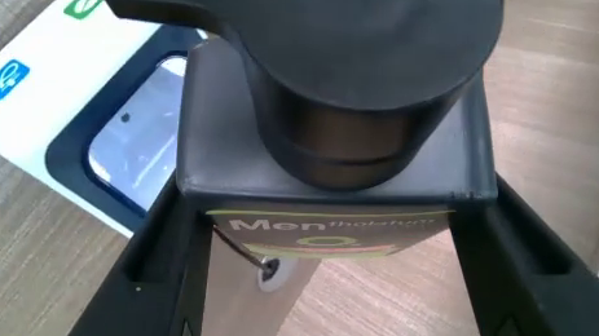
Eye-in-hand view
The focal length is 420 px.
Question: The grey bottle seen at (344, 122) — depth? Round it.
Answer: Around 0.06 metres.

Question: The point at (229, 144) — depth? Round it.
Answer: Around 0.09 metres.

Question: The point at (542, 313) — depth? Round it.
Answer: Around 0.07 metres.

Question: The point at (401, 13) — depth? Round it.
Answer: Around 0.06 metres.

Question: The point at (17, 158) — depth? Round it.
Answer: Around 0.15 metres.

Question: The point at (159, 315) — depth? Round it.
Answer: Around 0.07 metres.

